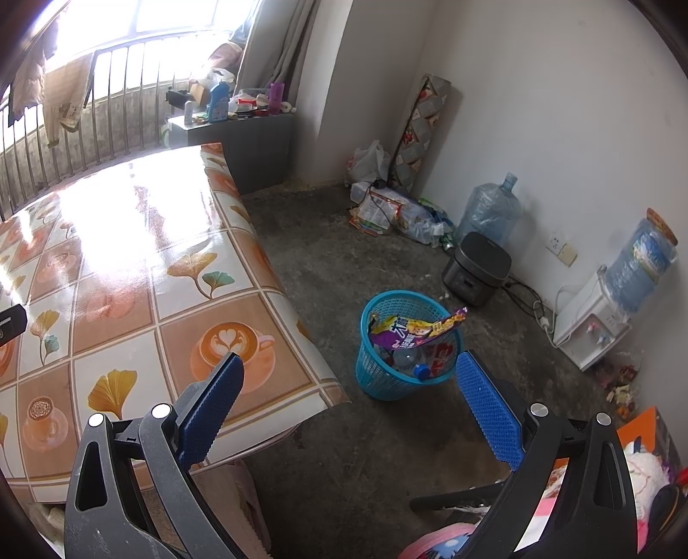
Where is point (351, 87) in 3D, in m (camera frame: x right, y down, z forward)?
(-0.003, -0.986, 1.075)

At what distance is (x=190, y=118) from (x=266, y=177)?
53.8 cm

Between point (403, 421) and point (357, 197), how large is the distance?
108.2 centimetres

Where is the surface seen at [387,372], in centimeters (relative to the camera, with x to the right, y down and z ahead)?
(6.9, 18.1, 50.3)

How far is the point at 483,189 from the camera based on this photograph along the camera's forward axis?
1.073 meters

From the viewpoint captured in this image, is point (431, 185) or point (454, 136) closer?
point (454, 136)

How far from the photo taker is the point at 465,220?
3.926ft

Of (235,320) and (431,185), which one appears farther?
(431,185)

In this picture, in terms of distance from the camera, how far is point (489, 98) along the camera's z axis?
39.10 inches

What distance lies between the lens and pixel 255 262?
9.71 inches

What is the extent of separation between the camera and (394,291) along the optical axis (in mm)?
644

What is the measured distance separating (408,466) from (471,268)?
2.301ft

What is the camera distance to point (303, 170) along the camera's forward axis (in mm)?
1344

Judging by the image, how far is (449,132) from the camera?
4.096 feet

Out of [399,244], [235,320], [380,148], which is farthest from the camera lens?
[380,148]

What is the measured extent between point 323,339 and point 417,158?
3.797ft

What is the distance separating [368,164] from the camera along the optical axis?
1.356 meters

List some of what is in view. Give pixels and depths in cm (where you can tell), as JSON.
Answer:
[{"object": "water jug", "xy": [488, 212]}, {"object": "black rice cooker", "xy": [477, 267], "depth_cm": 88.7}, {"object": "concrete floor", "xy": [326, 257], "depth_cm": 101.1}, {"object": "blue mesh trash basket", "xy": [399, 344]}]
